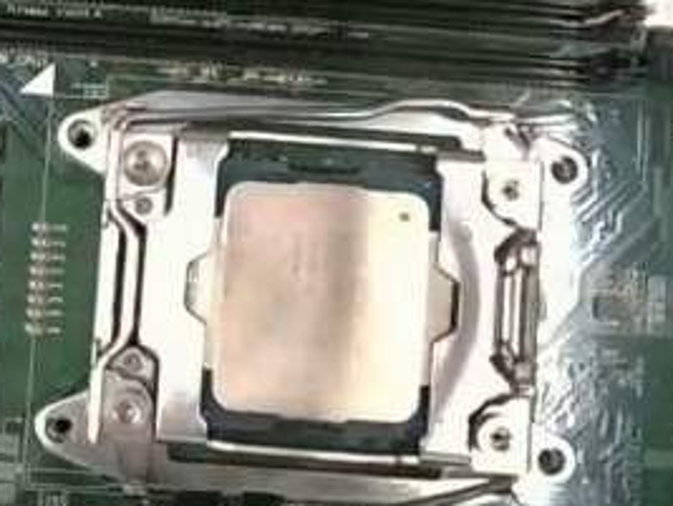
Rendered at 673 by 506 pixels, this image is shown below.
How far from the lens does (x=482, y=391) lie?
0.645 ft

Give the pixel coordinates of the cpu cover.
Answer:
(132,290)

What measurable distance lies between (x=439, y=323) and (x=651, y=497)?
55 millimetres

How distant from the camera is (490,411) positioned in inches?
7.78

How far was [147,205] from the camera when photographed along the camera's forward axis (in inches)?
7.33

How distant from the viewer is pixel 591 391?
207mm

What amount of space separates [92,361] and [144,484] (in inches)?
0.99

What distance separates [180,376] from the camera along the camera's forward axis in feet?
0.609

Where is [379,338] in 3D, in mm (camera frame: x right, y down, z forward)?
(7, 15, 191)

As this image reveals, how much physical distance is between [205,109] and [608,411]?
97mm

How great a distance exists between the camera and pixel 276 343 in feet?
0.616

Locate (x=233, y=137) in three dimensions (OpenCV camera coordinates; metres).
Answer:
(-0.020, -0.022, 0.188)

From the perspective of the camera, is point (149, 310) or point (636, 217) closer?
point (149, 310)

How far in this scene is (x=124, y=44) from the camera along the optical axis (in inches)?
7.36

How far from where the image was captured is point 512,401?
0.651 feet

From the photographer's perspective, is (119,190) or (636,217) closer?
(119,190)

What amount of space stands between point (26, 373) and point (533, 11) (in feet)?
0.395
